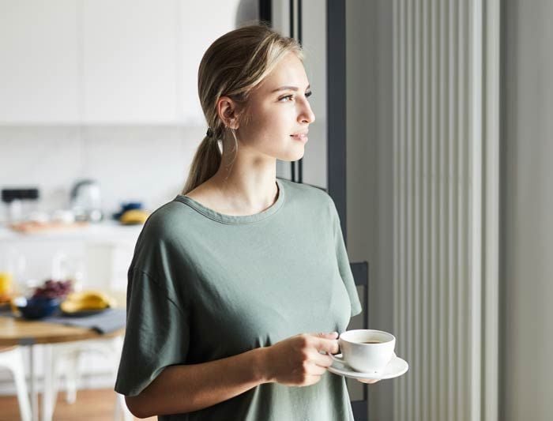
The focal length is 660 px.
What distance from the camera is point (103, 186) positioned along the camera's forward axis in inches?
189

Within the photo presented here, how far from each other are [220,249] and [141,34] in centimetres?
352

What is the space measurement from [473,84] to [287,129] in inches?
27.8

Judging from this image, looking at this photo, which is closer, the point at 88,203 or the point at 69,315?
the point at 69,315

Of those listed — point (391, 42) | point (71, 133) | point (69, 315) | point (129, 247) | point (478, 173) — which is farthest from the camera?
point (71, 133)

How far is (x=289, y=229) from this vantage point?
128cm

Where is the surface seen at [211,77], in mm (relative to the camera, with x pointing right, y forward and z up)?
(-121, 1224, 249)

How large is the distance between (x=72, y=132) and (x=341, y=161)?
340cm

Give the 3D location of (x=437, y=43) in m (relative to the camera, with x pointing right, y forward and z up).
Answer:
(0.45, 1.83, 0.46)

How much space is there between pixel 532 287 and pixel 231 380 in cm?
91

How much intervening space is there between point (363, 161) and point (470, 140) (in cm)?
64

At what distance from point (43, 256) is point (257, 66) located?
3.38 m

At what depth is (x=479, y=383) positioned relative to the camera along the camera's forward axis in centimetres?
175

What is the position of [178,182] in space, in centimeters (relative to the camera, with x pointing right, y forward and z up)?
(-73, 490, 21)

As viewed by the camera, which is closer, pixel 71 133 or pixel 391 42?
pixel 391 42

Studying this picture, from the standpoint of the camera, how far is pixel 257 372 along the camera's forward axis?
108cm

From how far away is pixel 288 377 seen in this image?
108 cm

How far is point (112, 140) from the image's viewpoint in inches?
188

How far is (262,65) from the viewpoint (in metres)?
1.17

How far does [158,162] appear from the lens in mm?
4844

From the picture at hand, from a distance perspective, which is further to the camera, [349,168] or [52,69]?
[52,69]

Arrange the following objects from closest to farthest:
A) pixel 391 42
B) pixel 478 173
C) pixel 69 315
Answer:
pixel 478 173, pixel 391 42, pixel 69 315

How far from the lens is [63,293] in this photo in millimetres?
2791
